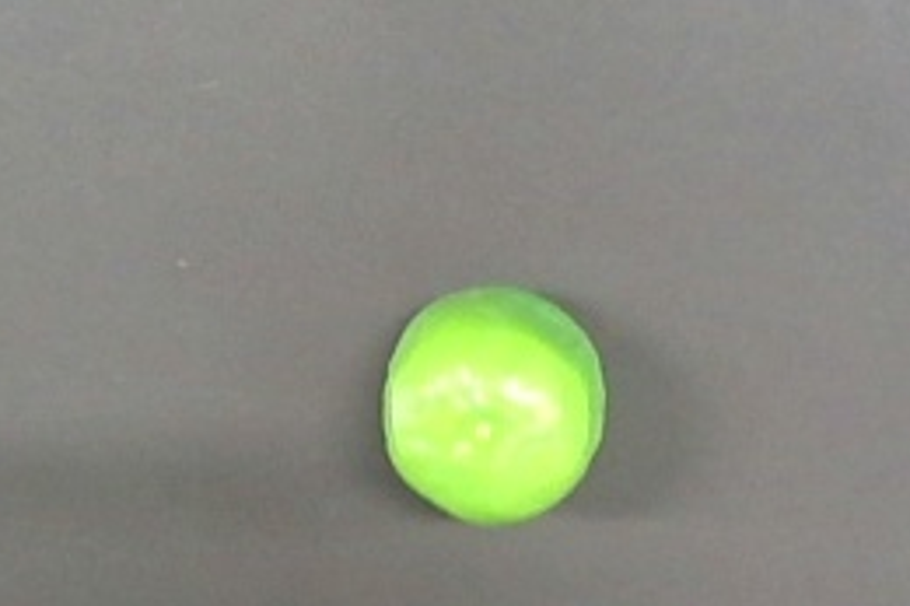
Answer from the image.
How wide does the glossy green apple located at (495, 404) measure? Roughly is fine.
About 7 centimetres.
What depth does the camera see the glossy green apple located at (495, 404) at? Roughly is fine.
Approximately 43 centimetres.
